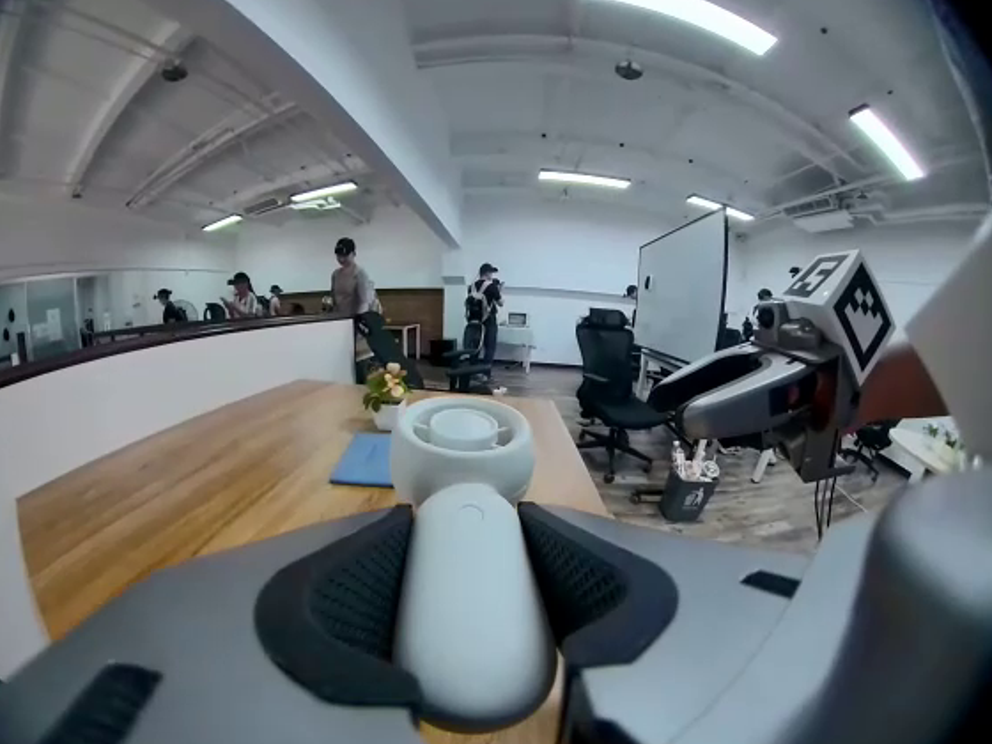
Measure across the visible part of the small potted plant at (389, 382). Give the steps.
True span: about 13.9 cm
Opposite edges: (373, 417), (398, 363)
Apparent span = sqrt((398 - 373)^2 + (417 - 363)^2) = 60 px
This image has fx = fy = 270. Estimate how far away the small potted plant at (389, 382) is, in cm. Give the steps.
Distance = focal length * true span / apparent span = 270 * 13.9 / 60 = 62.5 cm
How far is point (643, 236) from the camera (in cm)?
393.6
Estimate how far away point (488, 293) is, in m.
3.352
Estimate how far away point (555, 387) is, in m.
3.690
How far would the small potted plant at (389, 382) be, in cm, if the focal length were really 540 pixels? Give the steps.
Distance = focal length * true span / apparent span = 540 * 13.9 / 60 = 125.1 cm
